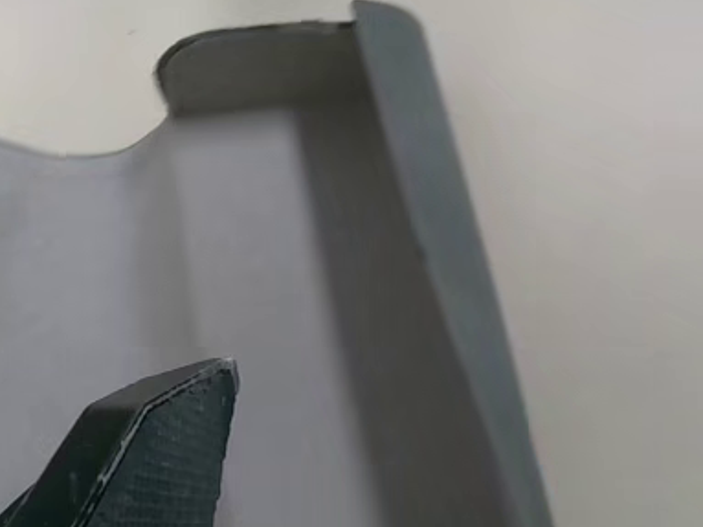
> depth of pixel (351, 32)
15.3 centimeters
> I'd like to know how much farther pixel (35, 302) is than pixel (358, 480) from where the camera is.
2.4 centimeters
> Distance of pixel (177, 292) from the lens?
16.0 centimeters
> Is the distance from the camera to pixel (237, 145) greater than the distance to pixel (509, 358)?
Yes
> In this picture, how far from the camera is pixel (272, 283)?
15.7 centimeters
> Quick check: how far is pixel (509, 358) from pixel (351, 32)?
7.4 centimeters
